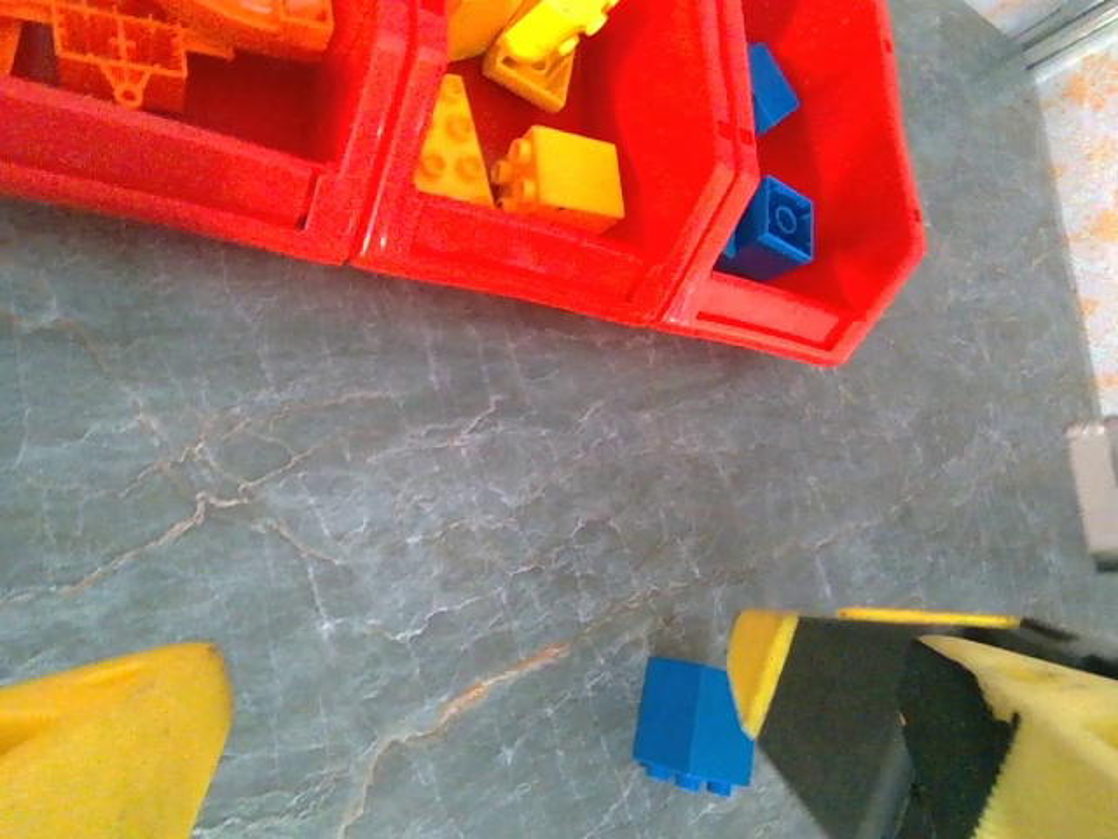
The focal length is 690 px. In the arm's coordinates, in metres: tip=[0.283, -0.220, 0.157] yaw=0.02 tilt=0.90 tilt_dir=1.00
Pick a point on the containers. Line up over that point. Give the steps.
Containers: pixel (526, 282)
Going straight down, the gripper lands at: (294, 635)
Offset right in the picture ≈ 0.060 m
Offset up in the picture ≈ 0.118 m
Picture right, in the arm's axes = (cos(yaw), sin(yaw)) = (cos(0.02), sin(0.02)) = (1.000, 0.020)
Picture up, in the arm's axes = (-sin(yaw), cos(yaw)) = (-0.020, 1.000)
Move = offset right * picture right + offset up * picture up = 0.060 * (1.000, 0.020) + 0.118 * (-0.020, 1.000) = (0.058, 0.119) m
New position = tip + move = (0.283, -0.220) + (0.058, 0.119) = (0.341, -0.101) m
Length of the move = sqrt(0.058^2 + 0.119^2) = 0.132 m
Lined up to begin with (within 0.02 m)? 0.132 >= 0.02, so no
